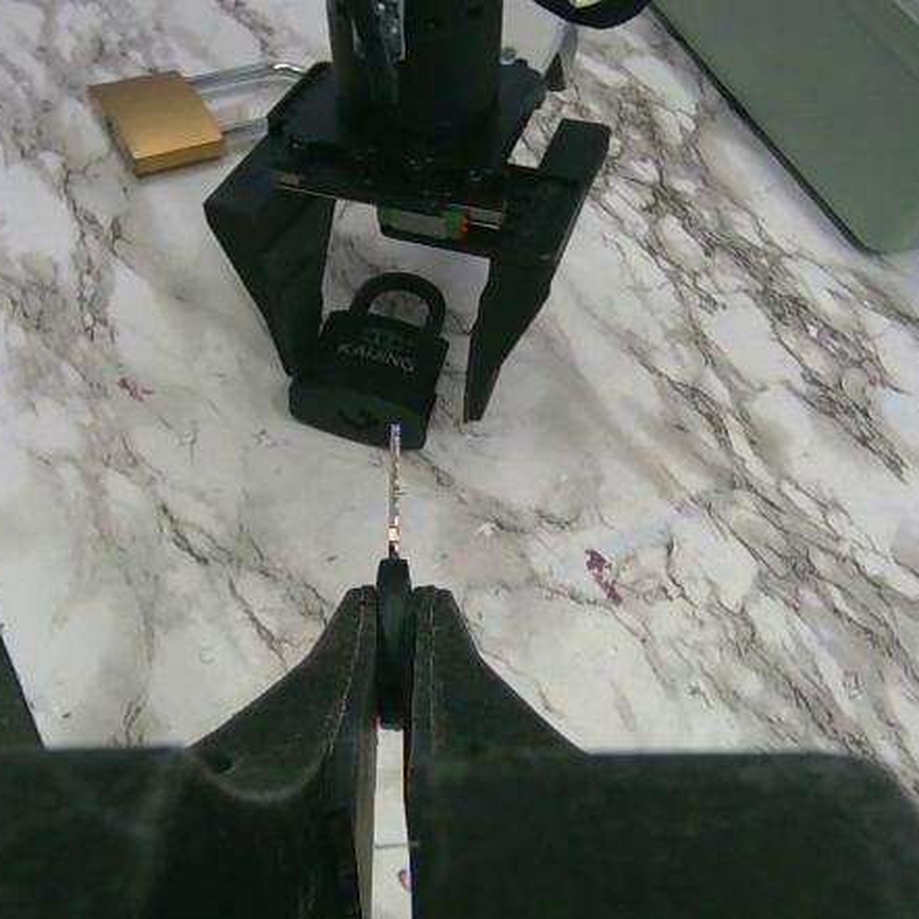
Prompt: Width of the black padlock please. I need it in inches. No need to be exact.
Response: 2

